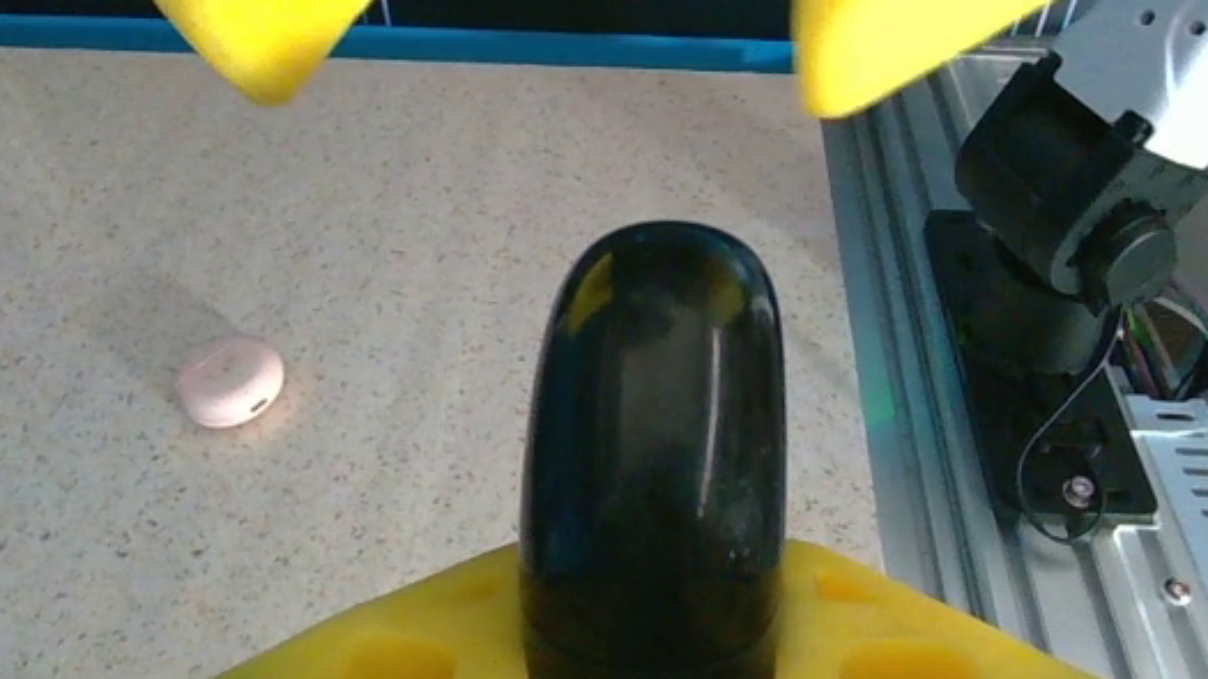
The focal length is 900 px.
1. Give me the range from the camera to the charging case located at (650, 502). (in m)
0.06 m from the camera.
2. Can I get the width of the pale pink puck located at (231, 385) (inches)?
My estimate is 2 in.
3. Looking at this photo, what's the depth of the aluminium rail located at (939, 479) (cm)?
That's 41 cm.
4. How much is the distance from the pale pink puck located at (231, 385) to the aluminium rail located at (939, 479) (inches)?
13 in or so.
